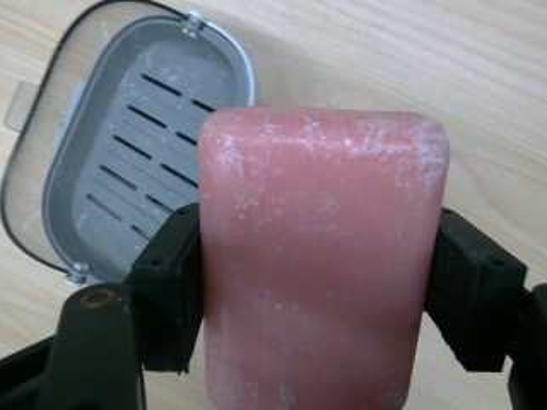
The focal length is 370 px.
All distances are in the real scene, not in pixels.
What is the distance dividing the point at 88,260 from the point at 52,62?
3.83 inches

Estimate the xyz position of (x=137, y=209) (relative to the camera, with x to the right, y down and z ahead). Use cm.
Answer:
(-6.4, 0.2, 17.6)

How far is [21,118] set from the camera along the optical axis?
0.215 meters

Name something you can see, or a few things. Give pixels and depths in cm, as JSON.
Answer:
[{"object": "open grey soap dish", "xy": [129, 180], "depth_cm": 17.8}]

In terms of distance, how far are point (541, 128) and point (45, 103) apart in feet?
0.820

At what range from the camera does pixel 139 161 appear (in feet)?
0.579

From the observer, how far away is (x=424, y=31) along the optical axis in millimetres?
190

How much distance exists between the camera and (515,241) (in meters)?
0.195

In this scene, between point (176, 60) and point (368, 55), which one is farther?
point (368, 55)

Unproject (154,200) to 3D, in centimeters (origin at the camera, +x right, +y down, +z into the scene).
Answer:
(-5.5, -0.2, 17.4)

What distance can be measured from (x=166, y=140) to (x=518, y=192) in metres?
0.181

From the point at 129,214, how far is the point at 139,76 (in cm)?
6.6

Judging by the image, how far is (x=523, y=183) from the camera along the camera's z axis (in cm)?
19.2

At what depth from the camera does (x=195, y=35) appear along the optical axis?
16.1cm

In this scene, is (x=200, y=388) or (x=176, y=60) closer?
(x=176, y=60)

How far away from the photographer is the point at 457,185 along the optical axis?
0.195 m

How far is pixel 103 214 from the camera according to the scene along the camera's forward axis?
18.2cm

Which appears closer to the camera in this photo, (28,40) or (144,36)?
(144,36)
